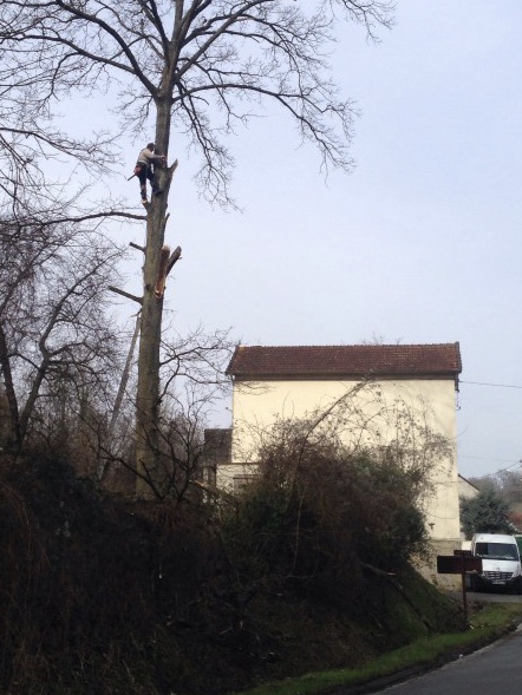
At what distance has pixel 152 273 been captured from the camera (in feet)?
59.0

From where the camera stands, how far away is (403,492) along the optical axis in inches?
1012

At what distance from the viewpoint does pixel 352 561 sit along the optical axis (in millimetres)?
19910

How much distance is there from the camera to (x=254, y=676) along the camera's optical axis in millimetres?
15024

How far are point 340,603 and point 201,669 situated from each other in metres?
5.96

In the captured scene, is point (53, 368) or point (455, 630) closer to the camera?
point (53, 368)

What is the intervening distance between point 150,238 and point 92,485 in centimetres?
557

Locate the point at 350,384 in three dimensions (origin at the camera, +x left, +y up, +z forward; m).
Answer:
(-3.46, -1.42, 41.61)

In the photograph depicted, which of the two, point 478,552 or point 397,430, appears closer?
point 397,430

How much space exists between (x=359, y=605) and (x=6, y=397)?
32.0 ft

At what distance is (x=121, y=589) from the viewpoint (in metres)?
13.7

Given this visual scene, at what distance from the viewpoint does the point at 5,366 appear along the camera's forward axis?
13670 millimetres

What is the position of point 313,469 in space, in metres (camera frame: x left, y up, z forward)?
(-0.93, -2.15, 18.98)

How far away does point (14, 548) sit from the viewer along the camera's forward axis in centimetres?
1152

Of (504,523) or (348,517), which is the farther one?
(504,523)

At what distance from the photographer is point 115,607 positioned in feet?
44.3

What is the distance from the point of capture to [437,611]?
24.5m

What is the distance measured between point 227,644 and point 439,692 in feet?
10.2

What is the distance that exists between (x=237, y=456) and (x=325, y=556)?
5.82 meters

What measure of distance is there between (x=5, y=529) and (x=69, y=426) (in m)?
3.68

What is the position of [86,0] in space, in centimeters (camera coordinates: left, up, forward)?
(299, 596, 1806)

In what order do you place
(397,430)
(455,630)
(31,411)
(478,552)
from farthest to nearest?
1. (478,552)
2. (397,430)
3. (455,630)
4. (31,411)

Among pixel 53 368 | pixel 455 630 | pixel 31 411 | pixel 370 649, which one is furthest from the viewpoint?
pixel 455 630
